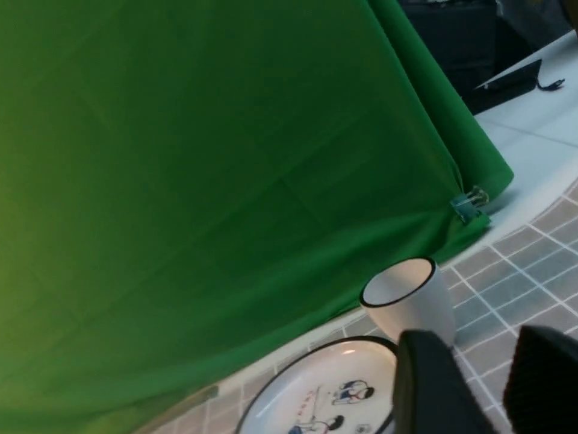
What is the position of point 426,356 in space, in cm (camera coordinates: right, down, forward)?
(2.4, 2.5, 9.8)

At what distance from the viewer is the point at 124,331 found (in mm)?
708

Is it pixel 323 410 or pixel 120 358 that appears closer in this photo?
pixel 323 410

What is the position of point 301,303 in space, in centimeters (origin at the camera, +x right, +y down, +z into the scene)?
(1.6, 11.0, 69.4)

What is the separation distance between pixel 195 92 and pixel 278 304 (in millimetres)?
279

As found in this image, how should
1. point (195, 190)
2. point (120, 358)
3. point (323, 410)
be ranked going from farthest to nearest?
1. point (120, 358)
2. point (195, 190)
3. point (323, 410)

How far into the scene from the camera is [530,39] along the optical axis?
55.51 inches

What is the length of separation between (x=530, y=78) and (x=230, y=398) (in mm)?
901

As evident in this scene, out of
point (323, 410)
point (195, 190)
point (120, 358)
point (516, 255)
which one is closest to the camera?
point (323, 410)

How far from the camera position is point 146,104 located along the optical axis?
0.630 m

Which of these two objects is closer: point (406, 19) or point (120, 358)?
point (406, 19)

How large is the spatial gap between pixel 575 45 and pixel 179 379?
1083mm

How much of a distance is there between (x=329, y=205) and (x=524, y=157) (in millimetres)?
344

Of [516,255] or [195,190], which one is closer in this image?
[516,255]

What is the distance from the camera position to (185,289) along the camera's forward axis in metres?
0.691

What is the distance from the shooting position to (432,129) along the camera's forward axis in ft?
2.113

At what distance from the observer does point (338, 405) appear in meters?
0.518

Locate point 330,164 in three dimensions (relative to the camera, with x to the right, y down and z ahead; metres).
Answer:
(0.048, -0.061, 0.645)

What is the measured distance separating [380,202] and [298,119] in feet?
0.458

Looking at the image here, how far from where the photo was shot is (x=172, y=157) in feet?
2.121

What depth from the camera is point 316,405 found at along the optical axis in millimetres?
538

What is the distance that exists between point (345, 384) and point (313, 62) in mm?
346

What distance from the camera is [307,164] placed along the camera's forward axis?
64.5 cm
